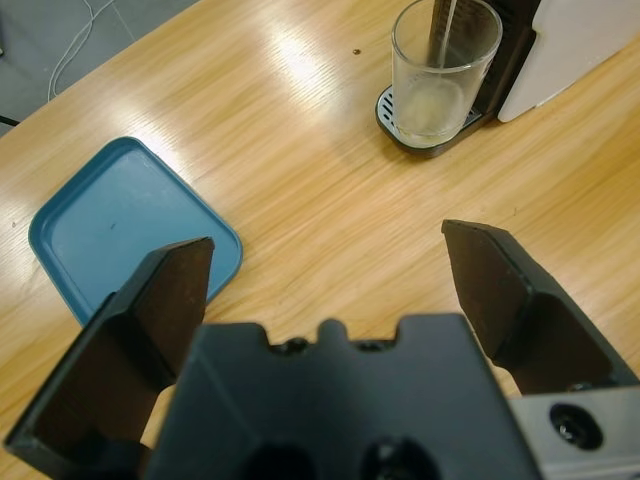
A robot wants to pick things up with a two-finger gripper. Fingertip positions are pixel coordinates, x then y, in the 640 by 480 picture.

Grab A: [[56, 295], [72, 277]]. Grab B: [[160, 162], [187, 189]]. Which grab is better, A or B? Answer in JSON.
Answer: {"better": "A", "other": "too_narrow"}

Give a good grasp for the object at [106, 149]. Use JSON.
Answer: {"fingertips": [[160, 188], [183, 160]]}

